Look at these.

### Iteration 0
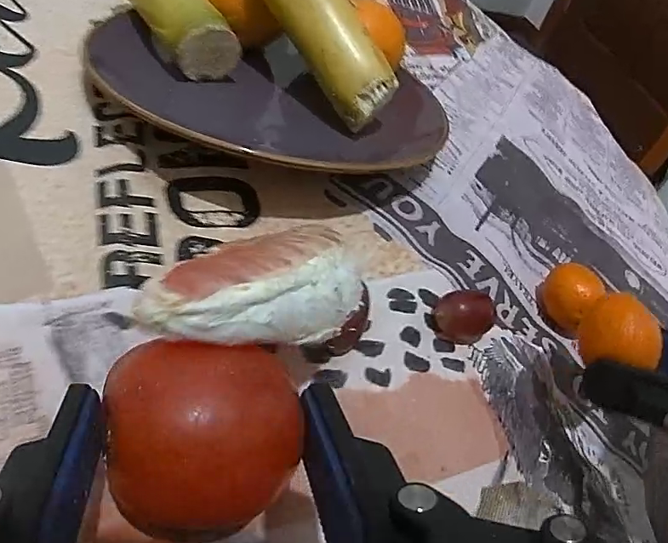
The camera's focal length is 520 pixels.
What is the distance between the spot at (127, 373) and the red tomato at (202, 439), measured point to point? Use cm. 2.2 cm

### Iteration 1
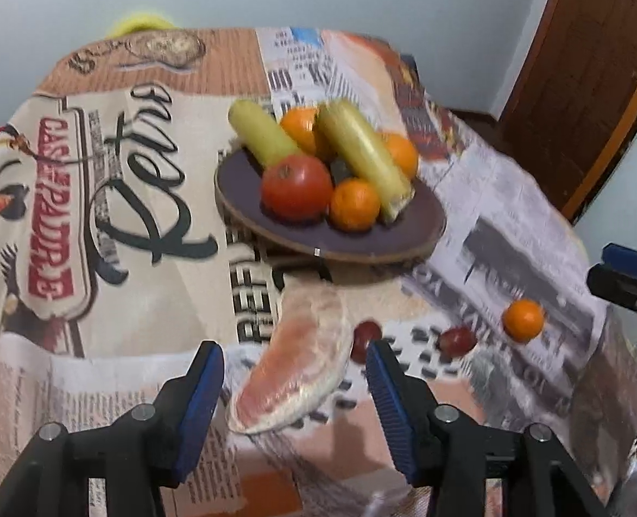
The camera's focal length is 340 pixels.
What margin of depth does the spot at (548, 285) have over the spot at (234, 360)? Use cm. 9.6 cm

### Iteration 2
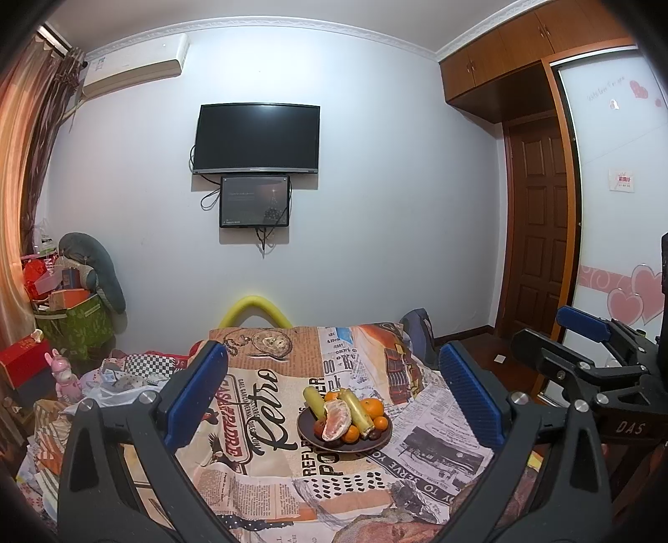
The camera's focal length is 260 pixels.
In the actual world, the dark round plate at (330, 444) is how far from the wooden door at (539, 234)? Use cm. 211.6 cm
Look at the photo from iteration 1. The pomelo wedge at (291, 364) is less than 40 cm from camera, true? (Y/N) Y
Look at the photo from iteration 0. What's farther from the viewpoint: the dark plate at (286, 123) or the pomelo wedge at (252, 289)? the dark plate
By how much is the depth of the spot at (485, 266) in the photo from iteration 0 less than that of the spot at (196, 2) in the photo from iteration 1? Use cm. 63.1 cm
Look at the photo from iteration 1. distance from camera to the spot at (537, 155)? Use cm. 170.2 cm
